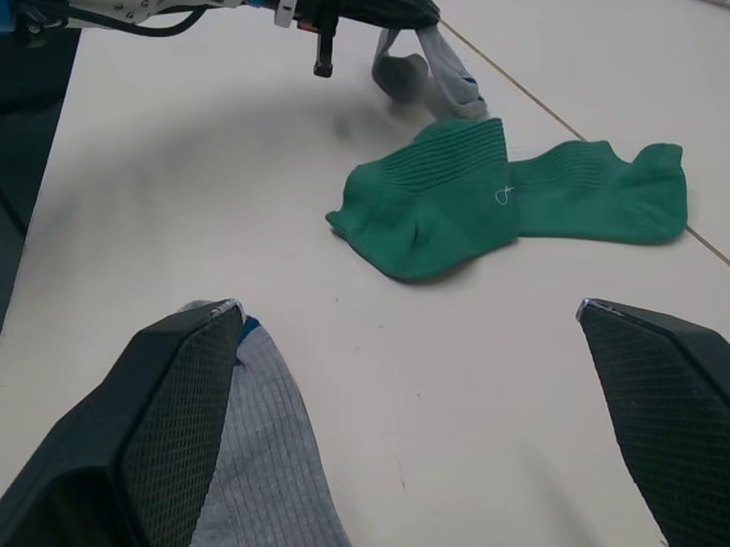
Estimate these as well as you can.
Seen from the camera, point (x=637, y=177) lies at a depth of 31.9 centimetres.
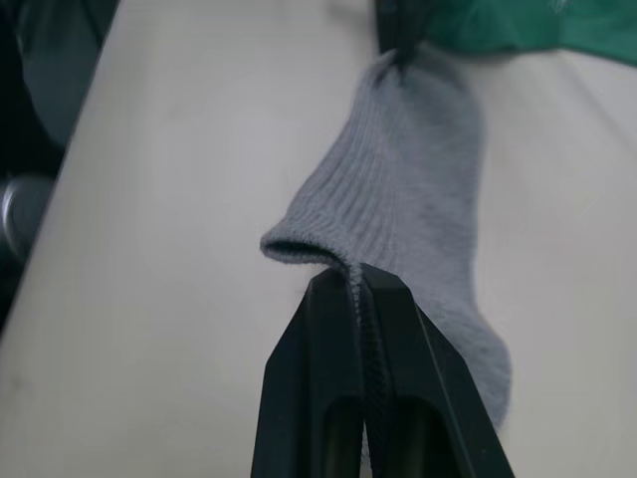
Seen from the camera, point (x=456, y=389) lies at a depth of 6.1 centimetres.
